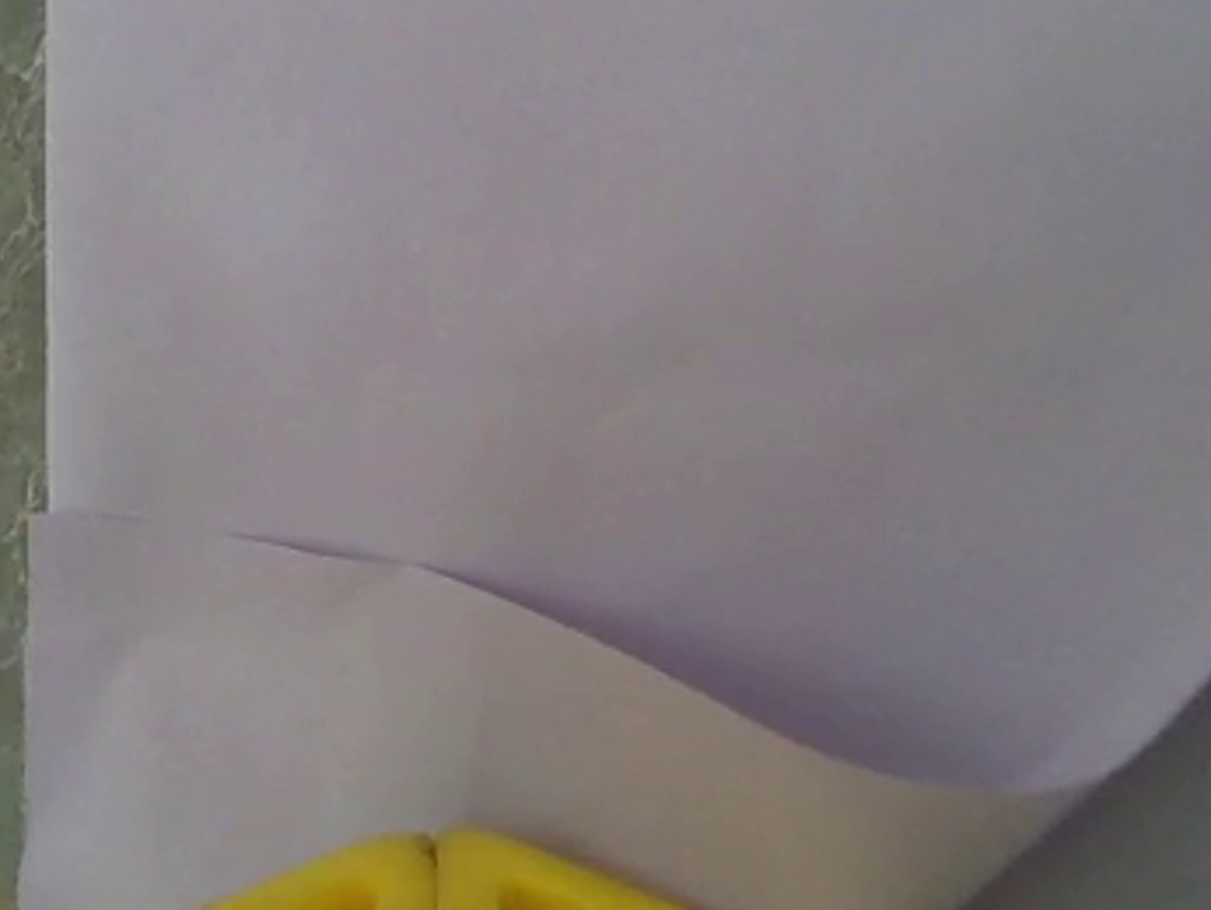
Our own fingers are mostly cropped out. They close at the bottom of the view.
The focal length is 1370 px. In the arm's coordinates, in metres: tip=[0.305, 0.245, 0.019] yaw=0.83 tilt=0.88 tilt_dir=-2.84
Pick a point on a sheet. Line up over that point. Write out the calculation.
Sheet: at (712, 85)
Going straight down, the gripper lands at: (487, 887)
Gap right in the picture: about 0.019 m
Gap up in the picture: about 0.054 m
Picture right, in the arm's axes = (cos(yaw), sin(yaw)) = (cos(0.83), sin(0.83)) = (0.675, 0.738)
Picture up, in the arm's axes = (-sin(yaw), cos(yaw)) = (-0.738, 0.675)
Move = gap right * picture right + gap up * picture up = 0.019 * (0.675, 0.738) + 0.054 * (-0.738, 0.675) = (-0.027, 0.050) m
Goal = tip + move = (0.305, 0.245) + (-0.027, 0.050) = (0.278, 0.295) m
Length of the move = sqrt((-0.027)^2 + 0.050^2) = 0.057 m
Lined up already (within 0.02 m)? 0.057 >= 0.02, so no
